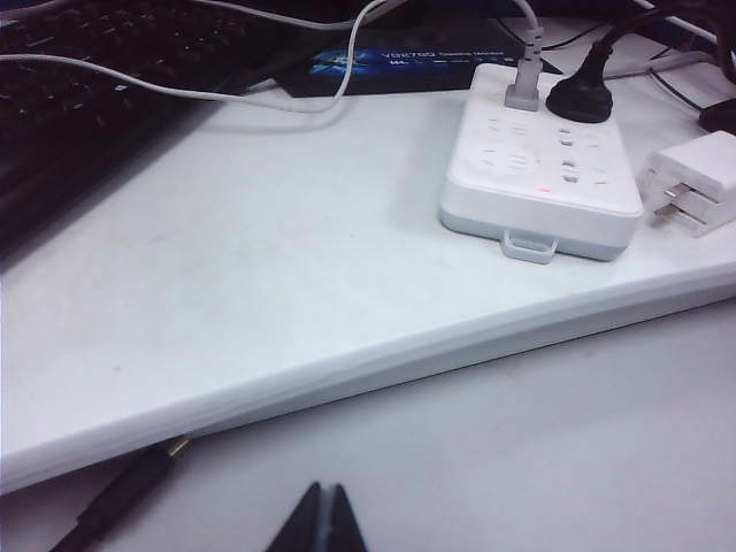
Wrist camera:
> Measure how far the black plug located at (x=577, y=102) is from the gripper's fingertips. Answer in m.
0.276 m away.
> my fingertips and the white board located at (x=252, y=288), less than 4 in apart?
nope
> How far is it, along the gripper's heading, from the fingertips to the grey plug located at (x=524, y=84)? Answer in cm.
26.1 cm ahead.
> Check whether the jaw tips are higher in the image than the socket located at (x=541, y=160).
Nope.
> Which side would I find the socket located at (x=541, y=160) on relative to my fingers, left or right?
Right, judging by the image.
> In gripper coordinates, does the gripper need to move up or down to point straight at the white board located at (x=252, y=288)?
Move the gripper down.
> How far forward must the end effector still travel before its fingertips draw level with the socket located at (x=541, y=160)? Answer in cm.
Something like 19.1 cm.
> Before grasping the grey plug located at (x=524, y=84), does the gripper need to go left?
nope
